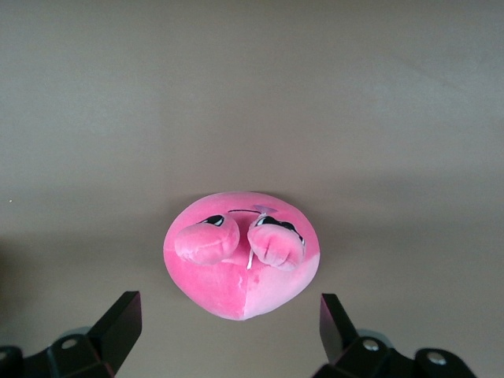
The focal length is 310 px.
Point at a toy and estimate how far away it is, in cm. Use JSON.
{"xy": [242, 251], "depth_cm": 28.9}
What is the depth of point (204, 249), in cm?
24.4
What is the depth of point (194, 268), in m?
0.313
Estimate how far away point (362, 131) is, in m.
0.415
